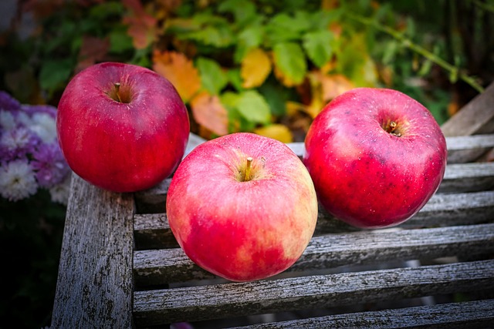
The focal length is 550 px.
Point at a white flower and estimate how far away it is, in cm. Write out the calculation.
Position in the image: (61, 190)
Endpoints: (55, 201), (69, 173)
Size in the image = √((69 - 55)² + (201 - 173)²) = 31 px
Real size ≈ 2.5 cm
Depth = focal length × real size / size in the image = 550 × 2.5 / 31 = 44.4 cm
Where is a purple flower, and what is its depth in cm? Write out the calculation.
Position in the image: (49, 165)
Endpoints: (47, 144), (51, 186)
Size in the image = √((51 - 47)² + (186 - 144)²) = 42 px
Real size ≈ 3.2 cm
Depth = focal length × real size / size in the image = 550 × 3.2 / 42 = 41.9 cm
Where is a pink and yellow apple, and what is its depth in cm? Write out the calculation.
Position in the image: (241, 206)
Endpoints: (177, 169), (306, 243)
Size in the image = √((306 - 177)² + (243 - 169)²) = 149 px
Real size ≈ 8.9 cm
Depth = focal length × real size / size in the image = 550 × 8.9 / 149 = 32.9 cm
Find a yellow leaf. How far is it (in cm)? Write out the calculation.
Position in the image: (177, 72)
Endpoints: (156, 50), (196, 92)
Size in the image = √((196 - 156)² + (92 - 50)²) = 58 px
Real size ≈ 5.5 cm
Depth = focal length × real size / size in the image = 550 × 5.5 / 58 = 52.2 cm
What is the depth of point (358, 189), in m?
0.353
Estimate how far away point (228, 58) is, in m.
0.589
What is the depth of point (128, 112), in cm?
35.2
